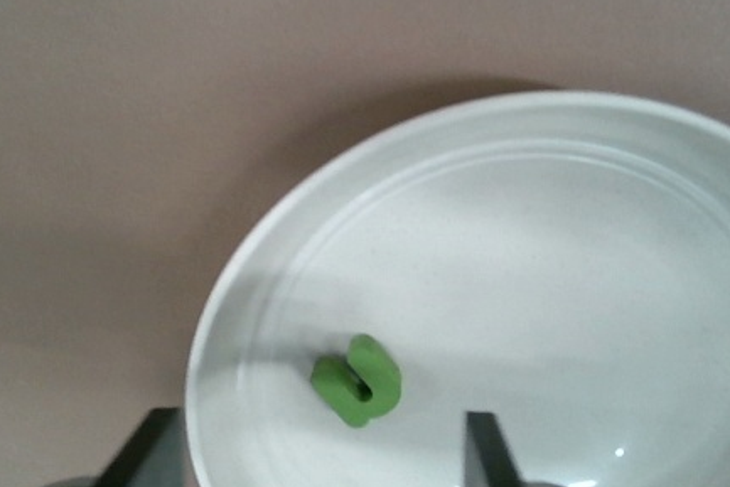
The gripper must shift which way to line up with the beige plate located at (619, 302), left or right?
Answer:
Right for the beige plate located at (619, 302).
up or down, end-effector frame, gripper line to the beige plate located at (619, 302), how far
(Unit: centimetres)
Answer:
Just 2.6 centimetres up.
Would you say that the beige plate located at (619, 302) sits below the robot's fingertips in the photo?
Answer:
No.
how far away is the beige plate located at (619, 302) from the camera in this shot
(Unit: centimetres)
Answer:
19.6 centimetres from the camera.
